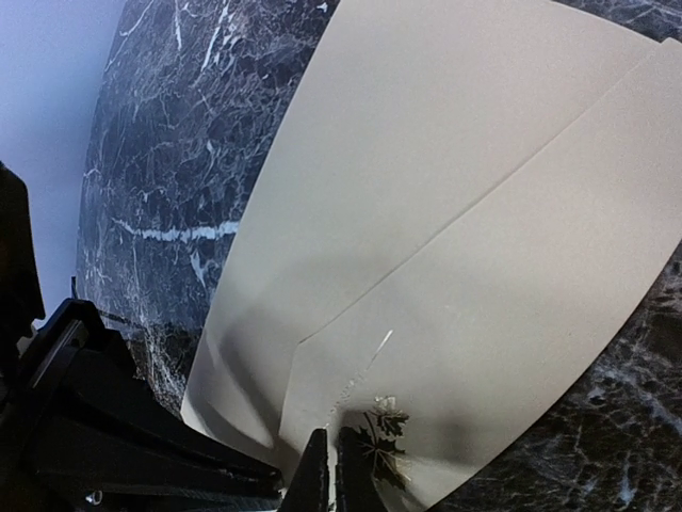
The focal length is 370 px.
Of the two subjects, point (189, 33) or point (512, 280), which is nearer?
point (512, 280)

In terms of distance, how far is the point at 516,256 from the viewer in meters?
0.07

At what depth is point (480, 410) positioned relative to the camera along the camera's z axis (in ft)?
0.23

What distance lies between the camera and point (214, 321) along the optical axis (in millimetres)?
149

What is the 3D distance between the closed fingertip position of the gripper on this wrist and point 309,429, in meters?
0.01

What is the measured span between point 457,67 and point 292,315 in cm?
8.4

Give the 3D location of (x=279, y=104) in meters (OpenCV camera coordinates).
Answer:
(-0.018, -0.054, 0.121)

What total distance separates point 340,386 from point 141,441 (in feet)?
0.21

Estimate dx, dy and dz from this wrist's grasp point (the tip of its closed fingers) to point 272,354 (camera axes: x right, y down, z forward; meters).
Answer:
(-0.020, -0.019, 0.026)

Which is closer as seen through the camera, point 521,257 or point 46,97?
point 521,257

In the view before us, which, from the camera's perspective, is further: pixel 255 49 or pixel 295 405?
pixel 255 49

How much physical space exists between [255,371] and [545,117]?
0.12 meters

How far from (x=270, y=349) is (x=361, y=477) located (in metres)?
0.06

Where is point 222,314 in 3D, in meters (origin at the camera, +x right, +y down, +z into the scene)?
(-0.045, 0.023, 0.144)

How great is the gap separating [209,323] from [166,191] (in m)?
0.09

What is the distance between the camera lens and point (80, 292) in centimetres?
45.3

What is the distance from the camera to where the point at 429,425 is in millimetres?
78

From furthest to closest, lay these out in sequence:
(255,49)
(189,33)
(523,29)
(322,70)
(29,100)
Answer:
(29,100)
(189,33)
(255,49)
(322,70)
(523,29)

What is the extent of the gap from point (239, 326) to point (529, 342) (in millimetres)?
103

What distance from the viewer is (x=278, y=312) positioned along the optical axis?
0.384ft

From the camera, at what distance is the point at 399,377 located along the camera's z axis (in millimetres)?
84

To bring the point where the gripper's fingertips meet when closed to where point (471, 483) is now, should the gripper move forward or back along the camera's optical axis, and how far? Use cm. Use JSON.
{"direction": "back", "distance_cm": 2.3}

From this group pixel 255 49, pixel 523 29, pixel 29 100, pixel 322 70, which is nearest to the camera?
pixel 523 29

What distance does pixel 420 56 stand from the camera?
81 mm

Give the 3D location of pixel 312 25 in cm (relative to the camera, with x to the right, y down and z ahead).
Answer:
(-0.6, -8.1, 11.0)

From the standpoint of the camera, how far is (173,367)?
18.8 cm

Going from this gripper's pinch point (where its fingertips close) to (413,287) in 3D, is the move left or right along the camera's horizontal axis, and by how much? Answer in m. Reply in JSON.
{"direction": "right", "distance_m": 0.019}
